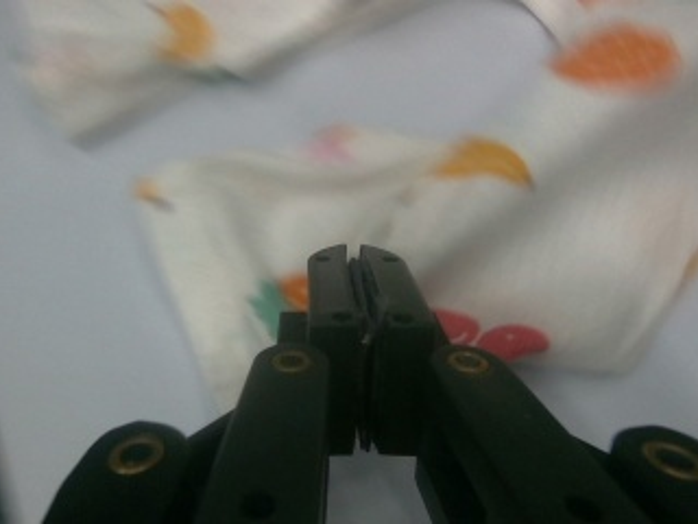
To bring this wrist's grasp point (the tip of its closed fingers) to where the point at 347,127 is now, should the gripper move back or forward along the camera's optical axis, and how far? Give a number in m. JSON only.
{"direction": "forward", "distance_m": 0.036}

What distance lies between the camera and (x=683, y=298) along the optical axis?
0.126m

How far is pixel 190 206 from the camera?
0.371 ft

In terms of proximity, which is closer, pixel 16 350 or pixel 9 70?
pixel 16 350

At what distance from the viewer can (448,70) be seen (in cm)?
16.1

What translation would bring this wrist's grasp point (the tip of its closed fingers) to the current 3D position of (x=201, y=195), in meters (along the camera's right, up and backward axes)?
(-0.035, 0.023, -0.002)

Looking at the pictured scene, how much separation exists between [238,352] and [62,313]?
0.062m

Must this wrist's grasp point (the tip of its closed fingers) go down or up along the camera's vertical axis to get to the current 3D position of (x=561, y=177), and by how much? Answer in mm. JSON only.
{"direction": "up", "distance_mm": 27}

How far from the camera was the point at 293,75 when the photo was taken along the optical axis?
15.9cm

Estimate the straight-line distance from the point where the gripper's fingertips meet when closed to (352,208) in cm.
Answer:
2.0

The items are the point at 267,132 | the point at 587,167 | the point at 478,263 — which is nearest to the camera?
the point at 478,263

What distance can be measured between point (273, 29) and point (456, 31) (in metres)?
0.064

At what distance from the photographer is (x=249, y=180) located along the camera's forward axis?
0.396 ft

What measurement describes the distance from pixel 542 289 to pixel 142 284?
3.92 inches

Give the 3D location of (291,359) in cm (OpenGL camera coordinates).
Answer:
(-0.9, -1.4, -6.9)

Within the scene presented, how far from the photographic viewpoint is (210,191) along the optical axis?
4.55 inches

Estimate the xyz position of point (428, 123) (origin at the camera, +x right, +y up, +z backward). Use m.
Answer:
(0.025, 0.044, -0.152)

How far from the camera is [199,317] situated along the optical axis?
0.323 ft

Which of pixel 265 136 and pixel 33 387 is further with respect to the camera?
pixel 265 136

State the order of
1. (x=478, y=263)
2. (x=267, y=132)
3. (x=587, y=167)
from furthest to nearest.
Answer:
(x=267, y=132)
(x=587, y=167)
(x=478, y=263)

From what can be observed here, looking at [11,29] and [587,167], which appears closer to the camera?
[587,167]

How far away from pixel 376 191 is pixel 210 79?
3.05 inches

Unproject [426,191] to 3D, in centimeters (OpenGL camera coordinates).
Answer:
(1.9, 1.7, -11.9)

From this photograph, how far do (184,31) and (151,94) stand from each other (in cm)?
3.0

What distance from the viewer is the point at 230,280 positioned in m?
0.101

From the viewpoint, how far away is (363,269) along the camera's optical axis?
92mm
